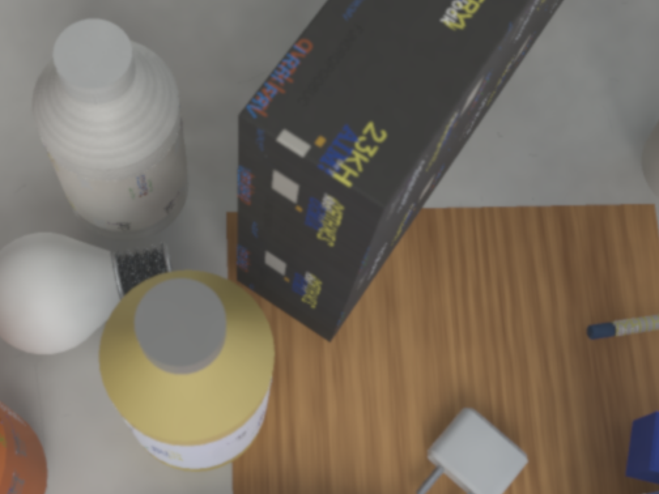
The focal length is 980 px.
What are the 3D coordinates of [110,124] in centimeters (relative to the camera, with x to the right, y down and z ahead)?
(-8.8, -4.9, 39.0)

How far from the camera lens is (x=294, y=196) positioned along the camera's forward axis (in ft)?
1.126

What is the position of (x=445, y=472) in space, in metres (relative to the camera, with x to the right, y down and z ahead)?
(0.055, 0.106, 0.460)

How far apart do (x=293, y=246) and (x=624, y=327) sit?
0.192 metres

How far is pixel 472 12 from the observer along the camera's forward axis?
0.333 metres

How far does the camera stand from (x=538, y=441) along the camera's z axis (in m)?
0.473

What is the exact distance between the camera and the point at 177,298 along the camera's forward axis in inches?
12.64

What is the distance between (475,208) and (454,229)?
0.65 inches

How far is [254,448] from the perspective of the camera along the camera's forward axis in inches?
18.07

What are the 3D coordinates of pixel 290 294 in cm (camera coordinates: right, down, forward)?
(-1.8, 2.2, 44.8)

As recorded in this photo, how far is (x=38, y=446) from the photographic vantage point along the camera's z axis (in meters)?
0.433

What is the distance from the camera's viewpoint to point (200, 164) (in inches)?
19.84

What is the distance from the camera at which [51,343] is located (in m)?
0.429

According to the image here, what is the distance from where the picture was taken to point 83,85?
0.369 meters
